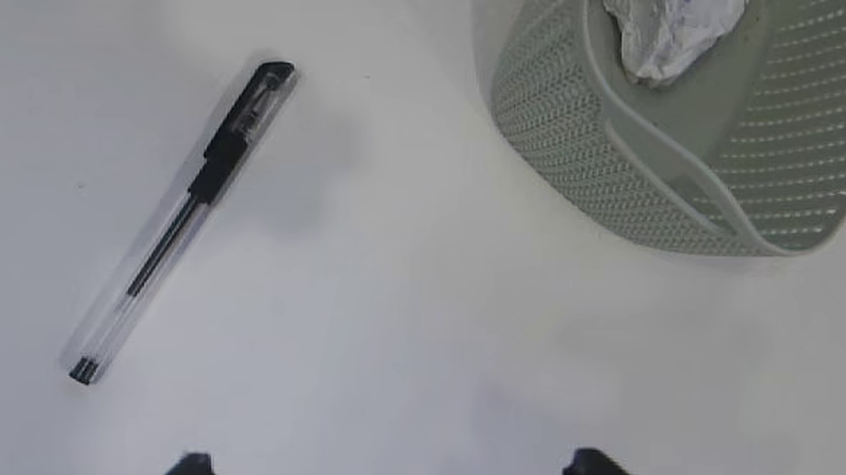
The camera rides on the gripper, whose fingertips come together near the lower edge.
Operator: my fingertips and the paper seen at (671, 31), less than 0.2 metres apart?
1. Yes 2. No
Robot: 2.
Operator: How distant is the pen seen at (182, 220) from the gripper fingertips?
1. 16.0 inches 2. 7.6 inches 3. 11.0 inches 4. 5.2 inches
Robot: 2.
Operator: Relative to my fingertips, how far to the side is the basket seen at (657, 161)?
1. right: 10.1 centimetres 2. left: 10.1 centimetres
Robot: 1.
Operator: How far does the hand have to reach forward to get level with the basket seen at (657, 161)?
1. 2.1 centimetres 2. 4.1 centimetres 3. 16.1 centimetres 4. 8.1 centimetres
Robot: 3.
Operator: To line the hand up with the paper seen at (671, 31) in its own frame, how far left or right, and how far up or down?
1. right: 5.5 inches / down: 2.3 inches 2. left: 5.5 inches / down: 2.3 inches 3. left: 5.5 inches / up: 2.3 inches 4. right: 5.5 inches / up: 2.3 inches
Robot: 4.
